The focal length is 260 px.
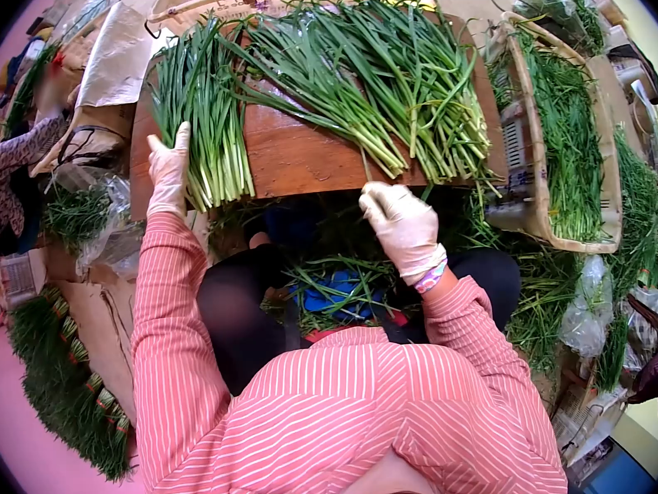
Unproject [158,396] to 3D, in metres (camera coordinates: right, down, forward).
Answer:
(-0.157, 0.135, 0.163)

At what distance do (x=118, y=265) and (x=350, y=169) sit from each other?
0.982 metres

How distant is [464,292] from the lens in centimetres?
29.1

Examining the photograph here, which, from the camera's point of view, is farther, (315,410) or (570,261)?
(570,261)

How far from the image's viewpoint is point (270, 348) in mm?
392

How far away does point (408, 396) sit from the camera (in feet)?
0.606

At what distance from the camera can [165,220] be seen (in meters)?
0.289

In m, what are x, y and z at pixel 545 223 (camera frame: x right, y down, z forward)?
(0.450, -0.052, 0.390)

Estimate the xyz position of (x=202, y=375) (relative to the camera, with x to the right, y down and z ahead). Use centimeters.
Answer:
(-13.3, 13.4, 22.0)

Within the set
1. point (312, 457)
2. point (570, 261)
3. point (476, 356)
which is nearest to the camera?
point (312, 457)

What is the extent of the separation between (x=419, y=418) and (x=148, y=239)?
358 millimetres

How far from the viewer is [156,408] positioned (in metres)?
0.152

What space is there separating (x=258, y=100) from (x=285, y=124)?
7.5 centimetres

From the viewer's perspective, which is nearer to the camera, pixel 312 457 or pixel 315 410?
pixel 312 457

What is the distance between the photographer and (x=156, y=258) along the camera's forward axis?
26.9 centimetres

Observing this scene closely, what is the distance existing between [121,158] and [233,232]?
71.3cm

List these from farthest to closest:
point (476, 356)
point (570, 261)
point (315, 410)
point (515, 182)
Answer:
point (570, 261) > point (515, 182) > point (476, 356) > point (315, 410)

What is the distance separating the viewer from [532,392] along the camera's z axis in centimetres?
18.2

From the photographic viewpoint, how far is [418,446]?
14.2 centimetres

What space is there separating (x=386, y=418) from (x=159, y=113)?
600mm

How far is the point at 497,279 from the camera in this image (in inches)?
13.67

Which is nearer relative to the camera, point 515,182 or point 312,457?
point 312,457

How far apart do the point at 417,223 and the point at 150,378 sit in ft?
1.105
